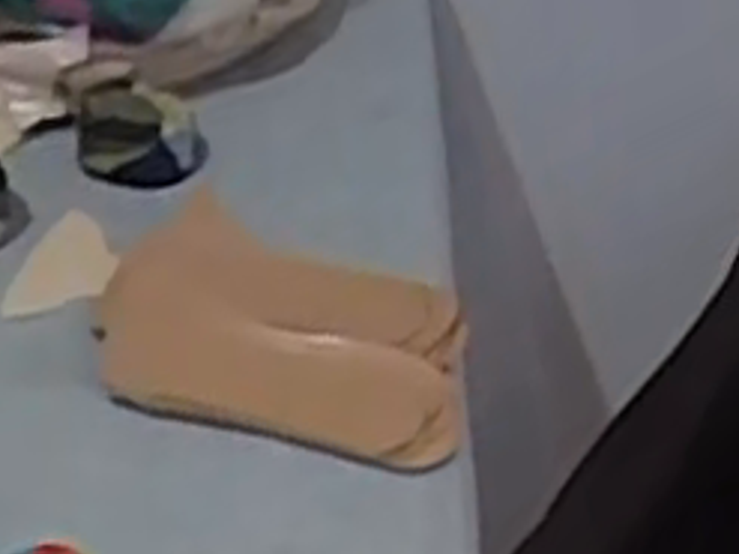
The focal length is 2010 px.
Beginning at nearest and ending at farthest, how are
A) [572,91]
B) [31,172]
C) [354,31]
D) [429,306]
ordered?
[429,306] → [31,172] → [354,31] → [572,91]

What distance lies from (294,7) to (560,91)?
1.177 feet

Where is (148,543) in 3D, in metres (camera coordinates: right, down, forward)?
(-0.091, 0.109, 0.816)

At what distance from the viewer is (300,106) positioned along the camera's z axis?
42.39 inches

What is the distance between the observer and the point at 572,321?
1433mm

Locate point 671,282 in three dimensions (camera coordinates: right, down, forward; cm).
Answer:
(22.3, 0.5, 149.6)

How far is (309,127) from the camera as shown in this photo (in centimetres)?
106.9

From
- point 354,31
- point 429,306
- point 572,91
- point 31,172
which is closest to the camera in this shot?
point 429,306

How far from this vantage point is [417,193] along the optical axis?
1.063 metres

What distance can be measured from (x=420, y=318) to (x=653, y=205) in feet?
1.959

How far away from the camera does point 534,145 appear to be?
4.472 ft

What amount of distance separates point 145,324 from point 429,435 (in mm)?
149

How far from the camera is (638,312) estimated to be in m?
1.479

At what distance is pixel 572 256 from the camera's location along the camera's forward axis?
142.5cm

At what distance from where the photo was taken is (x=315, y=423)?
0.873 meters

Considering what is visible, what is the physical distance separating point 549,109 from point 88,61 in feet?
1.438

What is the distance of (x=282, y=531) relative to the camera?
819mm

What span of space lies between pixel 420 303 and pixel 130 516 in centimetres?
16.6

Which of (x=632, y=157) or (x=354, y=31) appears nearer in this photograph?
(x=354, y=31)

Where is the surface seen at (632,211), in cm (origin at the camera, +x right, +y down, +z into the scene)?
(18.8, -4.7, 145.0)

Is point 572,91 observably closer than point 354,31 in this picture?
No

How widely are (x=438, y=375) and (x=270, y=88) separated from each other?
0.251m

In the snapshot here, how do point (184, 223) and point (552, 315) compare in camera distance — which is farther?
point (552, 315)
